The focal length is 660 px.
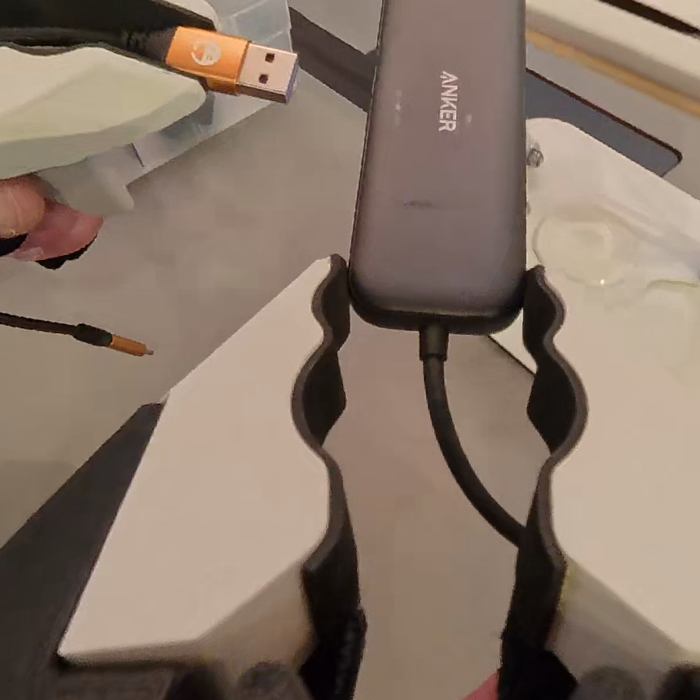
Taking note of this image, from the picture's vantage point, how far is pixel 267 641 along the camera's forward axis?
7.0 centimetres

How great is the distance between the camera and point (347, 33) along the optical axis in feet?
1.803

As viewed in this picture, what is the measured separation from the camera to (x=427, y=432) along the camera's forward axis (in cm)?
33.6

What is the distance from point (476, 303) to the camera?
5.47 inches

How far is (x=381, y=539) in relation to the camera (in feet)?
1.019

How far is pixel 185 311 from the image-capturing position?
0.408 meters

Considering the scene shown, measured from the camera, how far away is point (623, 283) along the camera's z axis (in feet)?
1.170

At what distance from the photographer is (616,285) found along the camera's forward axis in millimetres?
356
